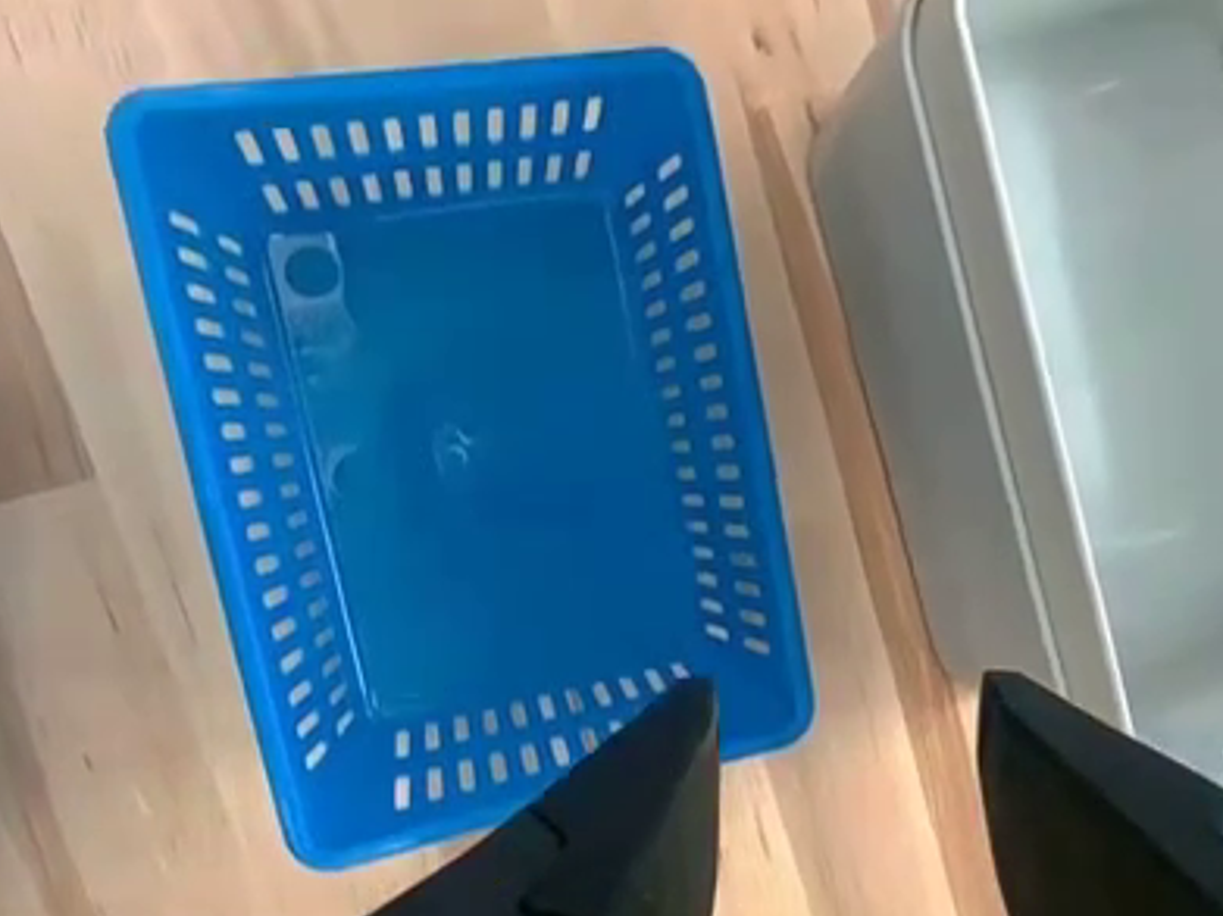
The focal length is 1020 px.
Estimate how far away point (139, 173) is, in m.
0.179
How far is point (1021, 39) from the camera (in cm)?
28.0
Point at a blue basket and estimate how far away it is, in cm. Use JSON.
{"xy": [436, 254], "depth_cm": 25.3}
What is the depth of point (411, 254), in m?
0.251
